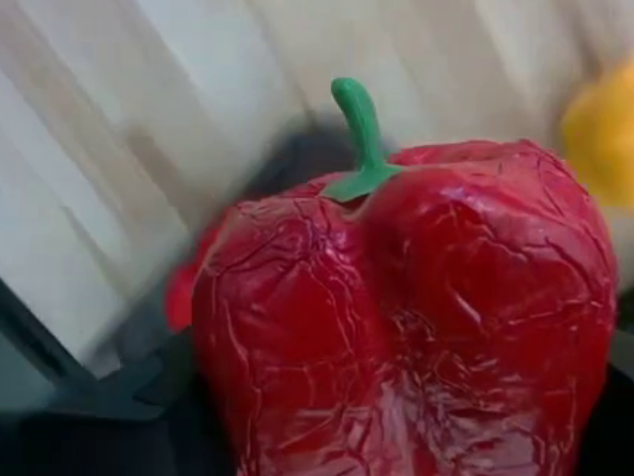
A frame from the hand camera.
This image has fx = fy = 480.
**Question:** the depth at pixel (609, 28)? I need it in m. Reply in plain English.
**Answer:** From where the picture was taken, pixel (609, 28) is about 0.226 m away.

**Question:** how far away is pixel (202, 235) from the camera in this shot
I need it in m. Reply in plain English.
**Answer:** The z-distance from the camera to pixel (202, 235) is 0.265 m.

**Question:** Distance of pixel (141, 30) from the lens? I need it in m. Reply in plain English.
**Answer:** The distance between the lens and pixel (141, 30) is 0.232 m.

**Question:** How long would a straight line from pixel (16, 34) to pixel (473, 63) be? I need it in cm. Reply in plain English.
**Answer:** Measured point to point, pixel (16, 34) and pixel (473, 63) are 22.1 cm apart.

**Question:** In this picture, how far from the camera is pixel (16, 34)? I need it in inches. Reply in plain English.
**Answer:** In this image, the depth of pixel (16, 34) is roughly 9.2 in.

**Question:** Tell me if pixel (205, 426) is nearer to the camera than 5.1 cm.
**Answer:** No.

